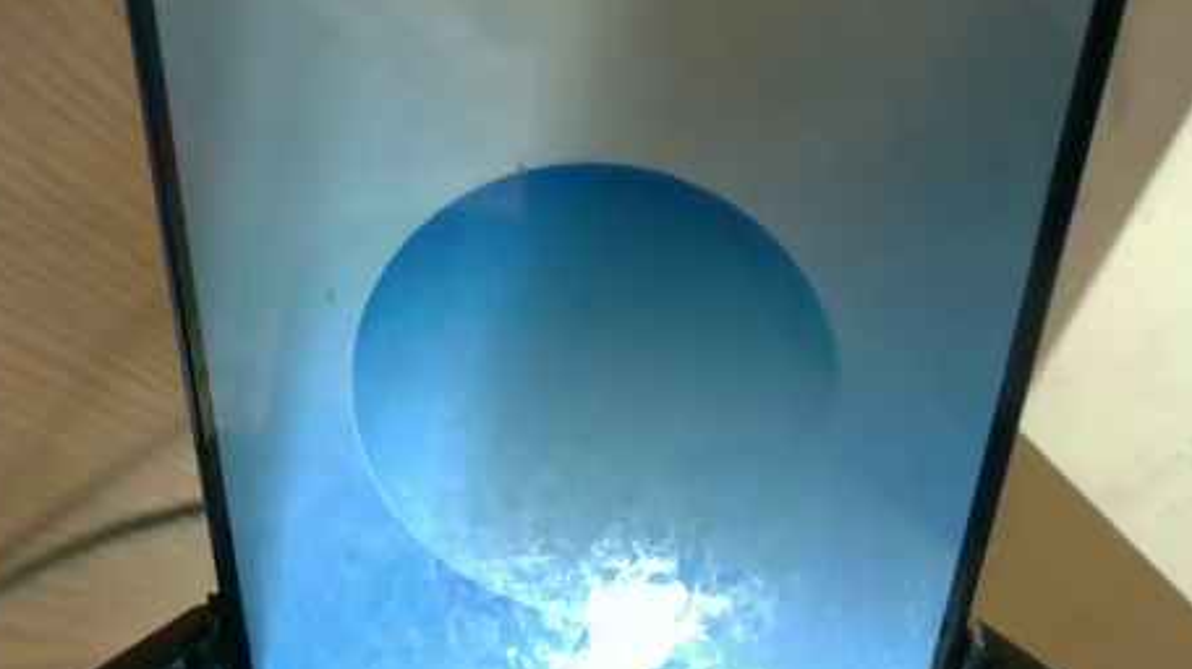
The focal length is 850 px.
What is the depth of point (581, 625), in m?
0.087
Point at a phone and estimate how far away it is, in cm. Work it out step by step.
Position in the image: (618, 152)
Edges: (186, 360), (1031, 360)
Span in pixels = 1031 − 186 = 845 px
Actual span ≈ 7.8 cm
Distance = focal length × actual span / span in pixels = 850 × 7.8 / 845 = 7.8 cm
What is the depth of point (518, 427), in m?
0.080
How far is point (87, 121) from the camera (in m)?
0.142
